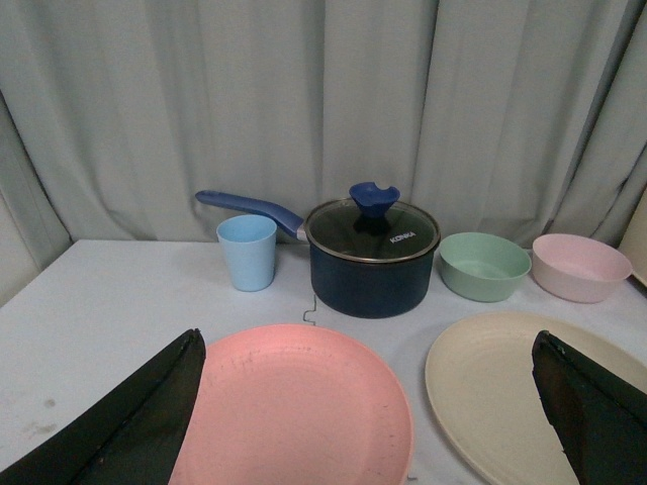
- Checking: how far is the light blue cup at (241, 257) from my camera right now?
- I'd say 50.6 centimetres.
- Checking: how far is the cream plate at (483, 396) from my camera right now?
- I'd say 39.2 centimetres.
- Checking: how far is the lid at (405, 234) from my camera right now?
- I'd say 48.6 centimetres.
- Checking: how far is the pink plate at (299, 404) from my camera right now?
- I'd say 38.4 centimetres.
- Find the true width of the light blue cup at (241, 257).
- Around 6.4 centimetres, I'd say.
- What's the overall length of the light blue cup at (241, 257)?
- Approximately 10.3 centimetres.
